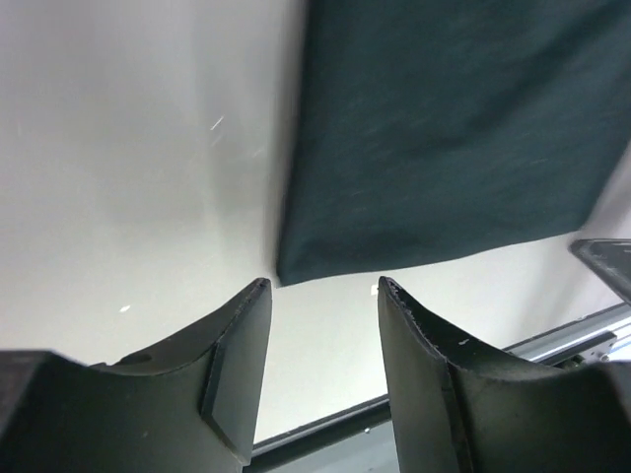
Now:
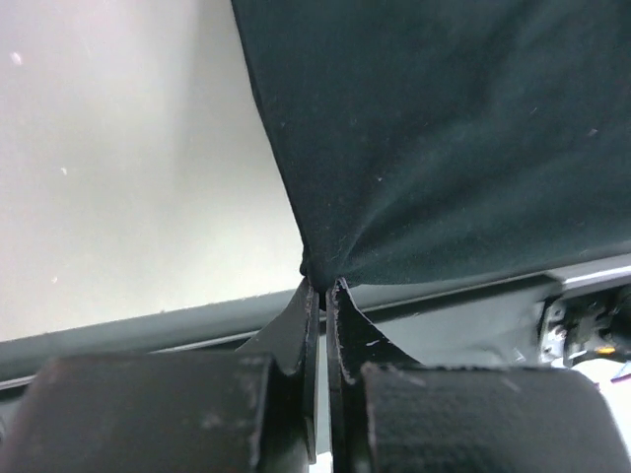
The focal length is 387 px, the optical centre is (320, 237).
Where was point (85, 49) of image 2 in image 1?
[190, 289]
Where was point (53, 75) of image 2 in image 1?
[158, 314]
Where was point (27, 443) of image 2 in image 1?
on the gripper
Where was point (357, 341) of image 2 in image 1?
on the gripper
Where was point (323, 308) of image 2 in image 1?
on the gripper
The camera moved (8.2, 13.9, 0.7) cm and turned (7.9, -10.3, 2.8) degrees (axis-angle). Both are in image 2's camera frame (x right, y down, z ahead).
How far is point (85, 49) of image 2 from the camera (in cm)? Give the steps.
Match in image 1: (190, 289)
Lens distortion: small
Without the rotation = (190, 289) rotated by (-7.9, 10.3, -2.8) degrees = (265, 346)
Shift in y = 346 − 49 = 297 px
Pixels from centre = 346 − 237 = 109 px
Depth = (focal length × move down − pixels from centre × move ahead) / shift = (387 × 13.9 − 109 × 0.7) / 297 = (5379.3 − 76.3) / 297 = 5303 / 297 = 17.9 cm
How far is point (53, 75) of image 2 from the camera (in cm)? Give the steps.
Match in image 1: (158, 314)
Lens distortion: small
Without the rotation = (158, 314) rotated by (-7.9, 10.3, -2.8) degrees = (235, 372)
Shift in y = 372 − 75 = 297 px
Pixels from centre = 372 − 237 = 135 px
Depth = (focal length × move down − pixels from centre × move ahead) / shift = (387 × 13.9 − 135 × 0.7) / 297 = (5379.3 − 94.5) / 297 = 5284.8 / 297 = 17.8 cm
